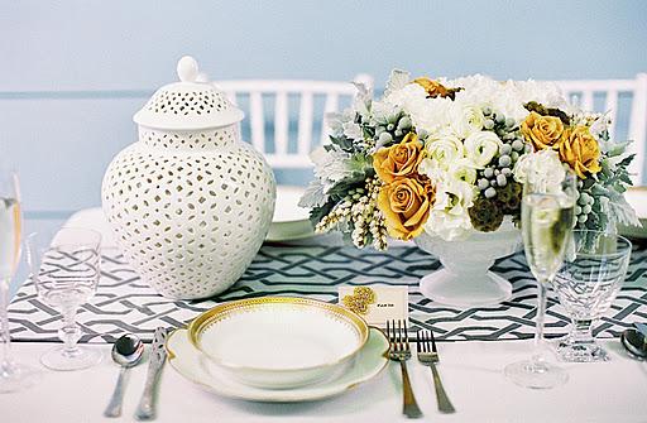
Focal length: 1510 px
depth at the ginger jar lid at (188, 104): 194.5 centimetres
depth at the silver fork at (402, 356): 179.9 centimetres
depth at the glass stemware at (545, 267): 169.3 centimetres
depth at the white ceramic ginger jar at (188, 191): 189.4 centimetres
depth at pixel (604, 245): 183.2 centimetres
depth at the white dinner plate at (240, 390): 168.1 centimetres
